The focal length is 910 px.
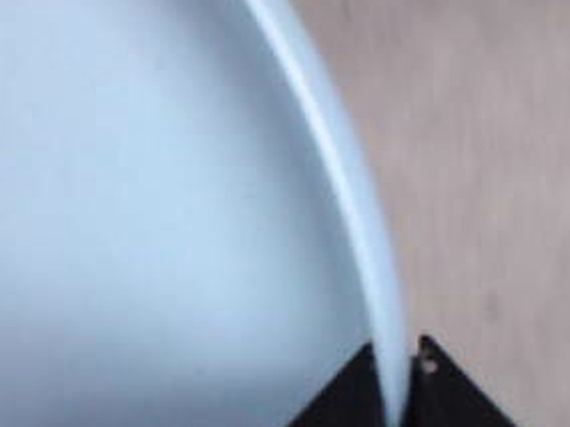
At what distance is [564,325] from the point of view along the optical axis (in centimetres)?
35.6

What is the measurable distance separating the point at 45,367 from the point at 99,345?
0.01 metres

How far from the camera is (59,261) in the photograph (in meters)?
0.17

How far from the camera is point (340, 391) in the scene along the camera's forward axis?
11.1cm

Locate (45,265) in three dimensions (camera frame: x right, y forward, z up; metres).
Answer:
(-0.042, 0.170, -0.009)

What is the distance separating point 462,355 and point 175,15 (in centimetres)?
24.8

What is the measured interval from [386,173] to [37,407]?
25.9cm

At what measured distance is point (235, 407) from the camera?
154 mm

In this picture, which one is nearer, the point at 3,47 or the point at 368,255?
the point at 368,255

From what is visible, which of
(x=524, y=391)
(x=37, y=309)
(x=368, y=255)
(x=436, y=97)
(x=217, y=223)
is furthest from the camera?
(x=436, y=97)

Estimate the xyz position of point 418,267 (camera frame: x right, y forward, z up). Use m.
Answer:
(0.056, 0.384, -0.023)

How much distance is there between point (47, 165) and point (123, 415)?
0.151 feet

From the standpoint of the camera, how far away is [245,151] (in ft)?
0.47

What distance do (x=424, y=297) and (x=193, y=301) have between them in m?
0.23

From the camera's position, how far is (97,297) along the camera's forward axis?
0.17m

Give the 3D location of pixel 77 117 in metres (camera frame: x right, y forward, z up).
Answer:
(-0.035, 0.159, 0.016)

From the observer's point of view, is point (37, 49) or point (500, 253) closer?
point (37, 49)

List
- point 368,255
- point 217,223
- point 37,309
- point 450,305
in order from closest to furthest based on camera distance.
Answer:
point 368,255, point 217,223, point 37,309, point 450,305

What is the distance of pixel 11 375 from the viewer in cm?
17.9

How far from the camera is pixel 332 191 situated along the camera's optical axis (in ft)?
0.41

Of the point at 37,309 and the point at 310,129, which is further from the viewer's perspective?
the point at 37,309

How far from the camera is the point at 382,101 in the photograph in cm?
43.7

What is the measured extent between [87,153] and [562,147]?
0.948ft
